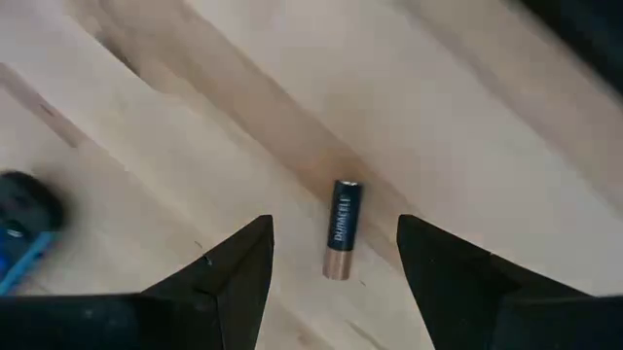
the loose black-and-copper battery relative to gripper (mm): right by 5, down by 25, forward by 41
